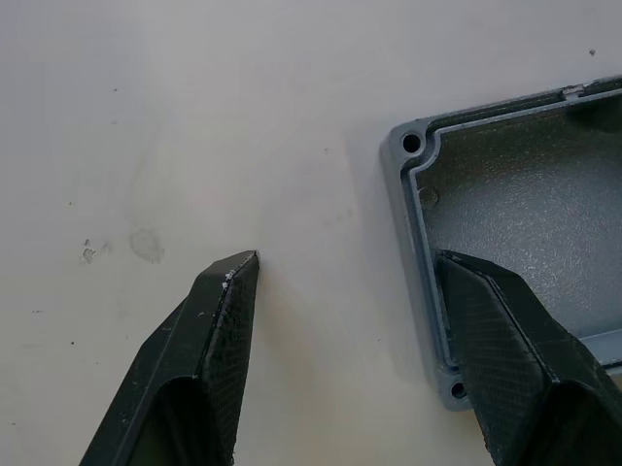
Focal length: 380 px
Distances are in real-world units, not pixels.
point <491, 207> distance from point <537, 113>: 25 mm
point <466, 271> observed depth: 80 mm
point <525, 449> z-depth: 62 mm
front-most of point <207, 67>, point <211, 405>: point <211, 405>
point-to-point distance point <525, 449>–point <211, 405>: 52 mm
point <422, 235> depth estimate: 94 mm
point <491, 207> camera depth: 100 mm
